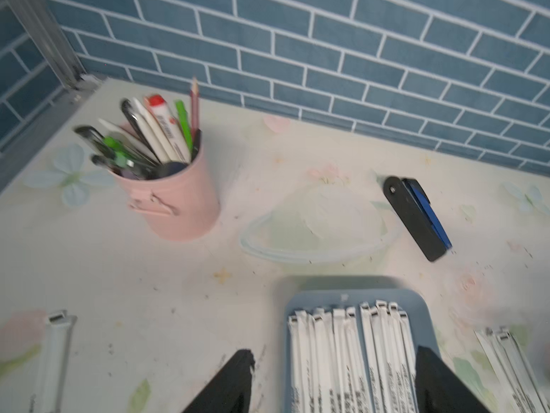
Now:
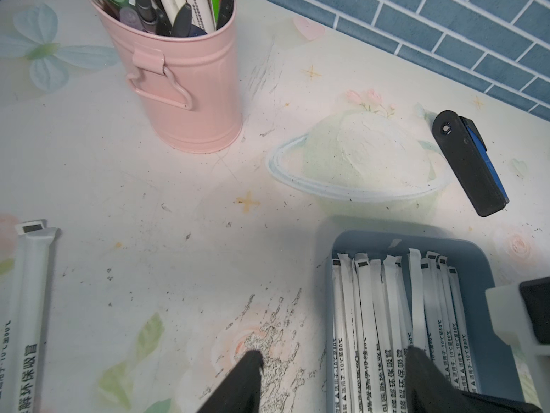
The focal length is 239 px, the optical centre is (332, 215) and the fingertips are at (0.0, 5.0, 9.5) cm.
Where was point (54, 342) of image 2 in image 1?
[66, 409]
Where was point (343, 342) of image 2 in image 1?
[299, 391]
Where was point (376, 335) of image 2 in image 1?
[330, 381]
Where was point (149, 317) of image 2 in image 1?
[140, 382]
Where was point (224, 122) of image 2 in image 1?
[201, 217]
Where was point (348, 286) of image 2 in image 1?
[305, 340]
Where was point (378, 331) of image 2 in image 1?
[331, 377]
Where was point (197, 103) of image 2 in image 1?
[178, 211]
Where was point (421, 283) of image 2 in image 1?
[371, 330]
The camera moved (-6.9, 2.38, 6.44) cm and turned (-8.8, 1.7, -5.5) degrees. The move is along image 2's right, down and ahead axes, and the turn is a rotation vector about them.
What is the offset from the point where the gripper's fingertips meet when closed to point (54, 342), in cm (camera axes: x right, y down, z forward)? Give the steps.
In image 1: (66, 409)
Lens distortion: small
Without the rotation = (66, 409) rotated by (8.8, -1.7, 5.5) degrees = (62, 336)
Parallax in x = 62 - 54 = 8 px, too small to triangulate
Depth ≈ 17.2 cm
Right of the camera ≈ -20.2 cm
Down from the camera ≈ 8.5 cm
Offset = (right, down, depth) - fingertips = (-20.2, 8.5, 17.2) - (0.0, 5.0, 9.5) = (-20.2, 3.5, 7.7) cm
Between the fingers? no
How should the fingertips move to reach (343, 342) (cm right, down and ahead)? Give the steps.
In image 1: (299, 391)
Lens distortion: small
Without the rotation = (299, 391) rotated by (8.8, -1.7, 5.5) degrees = (281, 337)
Parallax in x = 281 - 343 = -62 px
Pixels from centre = 281 - 332 = -51 px
Depth = (focal length * move right - pixels from centre * move ahead) / parallax = (239 * (-6.9) - (-51) * 6.44) / (-62) = (-1649.1 - (-328.44)) / (-62) = -1320.66 / (-62) = 21.3 cm
Right of the camera ≈ 1.0 cm
Down from the camera ≈ 10.5 cm
Offset = (right, down, depth) - fingertips = (1.0, 10.5, 21.3) - (0.0, 5.0, 9.5) = (1.0, 5.5, 11.8) cm
Between the fingers? no
